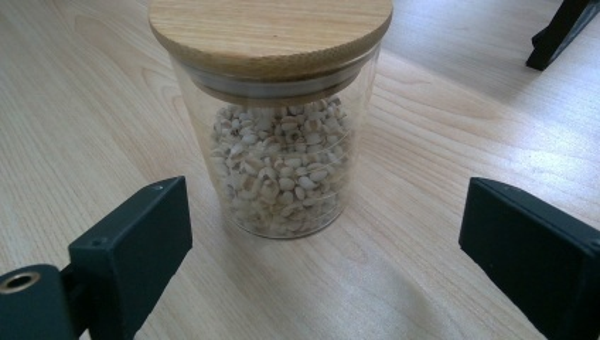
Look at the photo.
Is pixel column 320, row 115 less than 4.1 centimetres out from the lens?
No
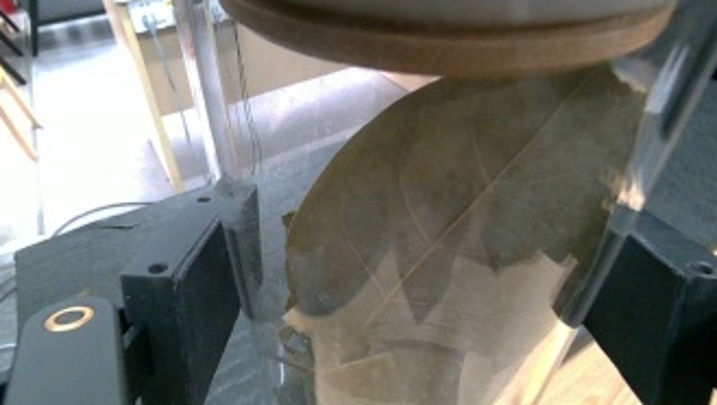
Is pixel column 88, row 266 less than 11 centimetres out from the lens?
No
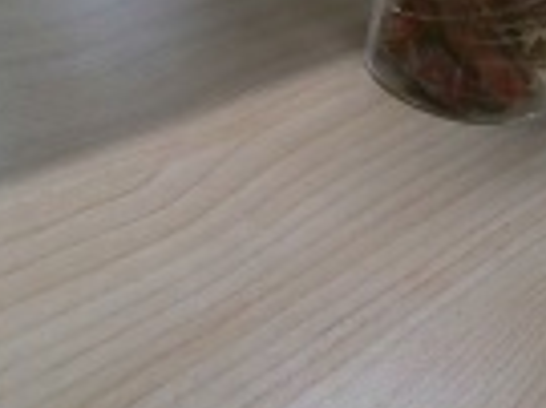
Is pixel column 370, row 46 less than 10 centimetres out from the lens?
No
